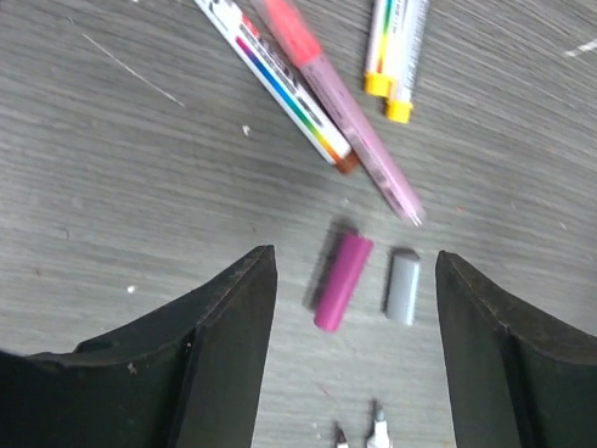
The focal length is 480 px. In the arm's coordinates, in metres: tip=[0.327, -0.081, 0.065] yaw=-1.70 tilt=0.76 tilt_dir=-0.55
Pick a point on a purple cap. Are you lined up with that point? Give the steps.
Purple cap: pixel (354, 251)
Going straight down, the gripper lands at: (312, 224)
Error right in the picture ≈ 0.014 m
Error up in the picture ≈ -0.009 m
Picture right, in the arm's axes = (cos(yaw), sin(yaw)) = (cos(-1.70), sin(-1.70)) = (-0.129, -0.992)
Picture up, in the arm's axes = (-sin(yaw), cos(yaw)) = (0.992, -0.129)
Move = error right × picture right + error up × picture up = 0.014 × (-0.129, -0.992) + (-0.009) × (0.992, -0.129) = (-0.011, -0.013) m
Target = tip + move = (0.327, -0.081) + (-0.011, -0.013) = (0.316, -0.094) m
Distance to move = √((-0.011)² + (-0.013)²) = 0.017 m
Lined up (within 0.02 m)? 0.017 < 0.02, so yes
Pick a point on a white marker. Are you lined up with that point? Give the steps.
White marker: pixel (378, 446)
Going straight down, the gripper lands at: (312, 224)
Error right in the picture ≈ 0.032 m
Error up in the picture ≈ -0.112 m
Picture right, in the arm's axes = (cos(yaw), sin(yaw)) = (cos(-1.70), sin(-1.70)) = (-0.129, -0.992)
Picture up, in the arm's axes = (-sin(yaw), cos(yaw)) = (0.992, -0.129)
Move = error right × picture right + error up × picture up = 0.032 × (-0.129, -0.992) + (-0.112) × (0.992, -0.129) = (-0.115, -0.017) m
Target = tip + move = (0.327, -0.081) + (-0.115, -0.017) = (0.212, -0.098) m
Distance to move = √((-0.115)² + (-0.017)²) = 0.116 m
Lined up (within 0.02 m)? 0.116 ≥ 0.02, so no
